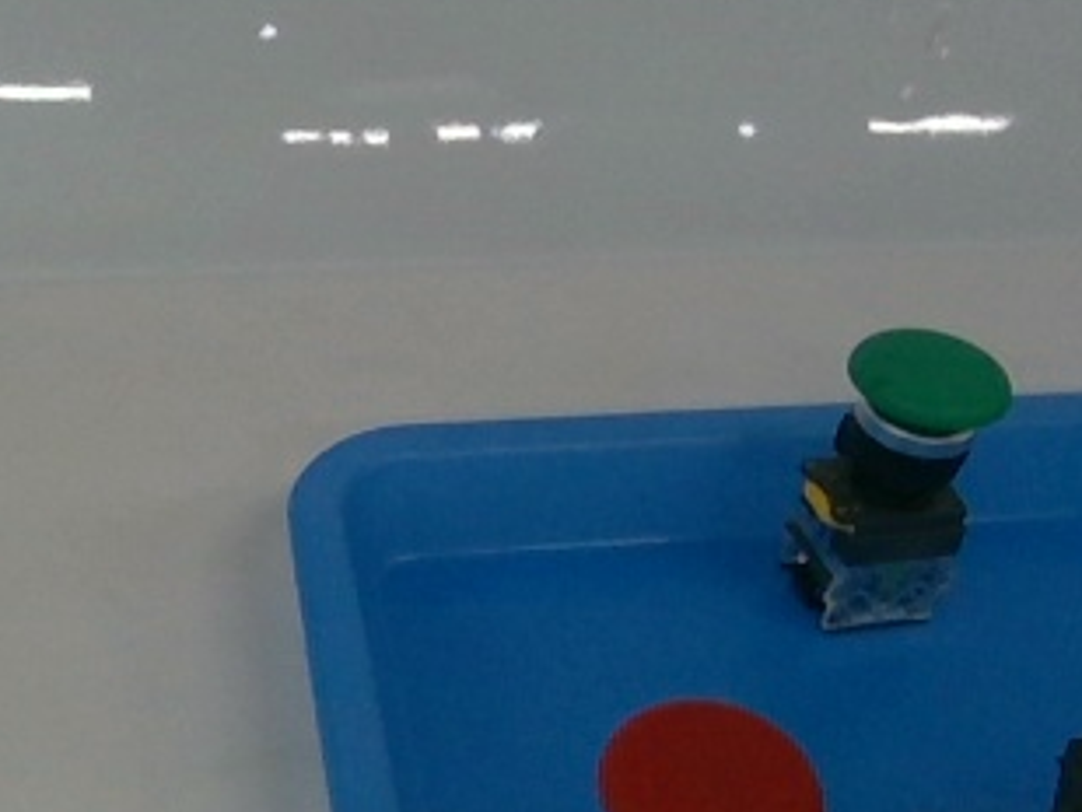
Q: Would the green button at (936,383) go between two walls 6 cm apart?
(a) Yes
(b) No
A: (a)
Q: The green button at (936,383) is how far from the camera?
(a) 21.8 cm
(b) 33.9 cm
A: (b)
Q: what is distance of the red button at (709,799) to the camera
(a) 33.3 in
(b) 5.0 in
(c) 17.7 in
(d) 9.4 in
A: (d)
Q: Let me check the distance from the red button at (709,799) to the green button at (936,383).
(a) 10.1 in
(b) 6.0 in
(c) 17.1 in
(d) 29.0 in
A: (b)
